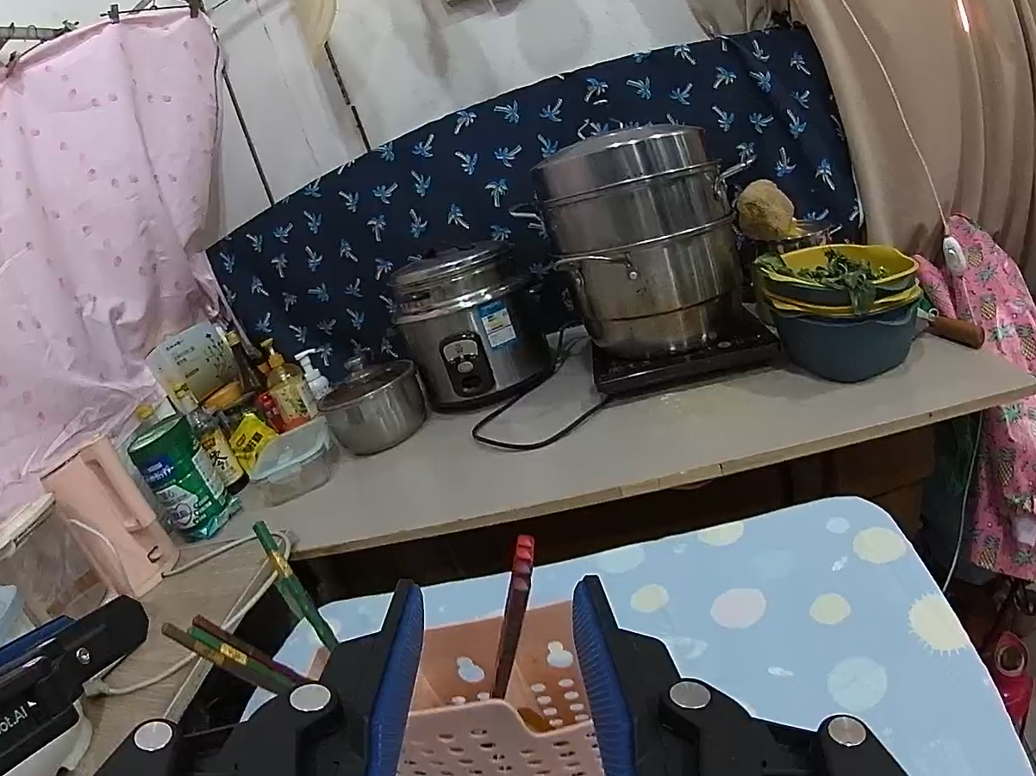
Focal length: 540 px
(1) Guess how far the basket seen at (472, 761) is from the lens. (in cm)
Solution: 27.8 cm
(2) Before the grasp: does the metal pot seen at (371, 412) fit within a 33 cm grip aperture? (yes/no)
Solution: Yes
